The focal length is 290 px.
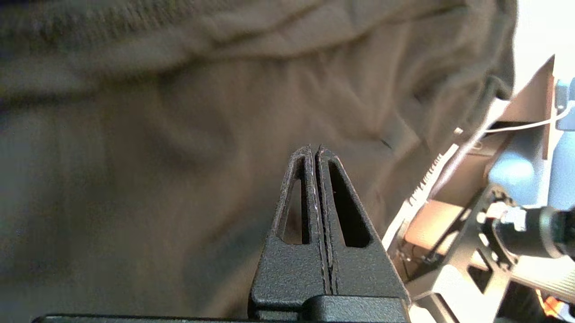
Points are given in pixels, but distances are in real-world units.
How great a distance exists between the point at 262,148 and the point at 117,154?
79 mm

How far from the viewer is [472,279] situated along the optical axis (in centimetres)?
45.0

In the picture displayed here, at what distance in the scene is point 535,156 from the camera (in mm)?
1004

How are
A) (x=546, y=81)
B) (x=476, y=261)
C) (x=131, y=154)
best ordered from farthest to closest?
(x=546, y=81) → (x=476, y=261) → (x=131, y=154)

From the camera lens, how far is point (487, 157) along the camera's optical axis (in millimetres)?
1090

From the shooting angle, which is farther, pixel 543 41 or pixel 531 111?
pixel 531 111

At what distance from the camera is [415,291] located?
0.43 metres

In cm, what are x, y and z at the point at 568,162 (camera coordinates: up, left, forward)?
(1.9, -97.8, 99.9)

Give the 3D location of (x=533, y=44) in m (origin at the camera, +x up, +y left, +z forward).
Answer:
(0.195, -0.389, 0.453)

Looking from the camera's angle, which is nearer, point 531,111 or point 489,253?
point 489,253

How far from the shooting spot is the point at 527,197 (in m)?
1.02

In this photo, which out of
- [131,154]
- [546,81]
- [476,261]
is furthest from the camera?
[546,81]

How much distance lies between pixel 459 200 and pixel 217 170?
1190 mm

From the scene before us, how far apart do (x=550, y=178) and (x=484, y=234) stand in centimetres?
86.2

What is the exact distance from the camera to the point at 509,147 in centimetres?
105.2

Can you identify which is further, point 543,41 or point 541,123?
point 541,123

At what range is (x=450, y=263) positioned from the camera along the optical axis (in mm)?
432

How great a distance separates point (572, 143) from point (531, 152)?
4.80 inches

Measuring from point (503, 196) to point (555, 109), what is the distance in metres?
0.66

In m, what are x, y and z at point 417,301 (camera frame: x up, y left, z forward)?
(-0.191, -0.186, 0.414)

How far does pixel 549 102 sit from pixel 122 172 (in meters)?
1.18

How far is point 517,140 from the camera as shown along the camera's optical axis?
3.405ft

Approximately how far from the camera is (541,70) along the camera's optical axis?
2.840 feet
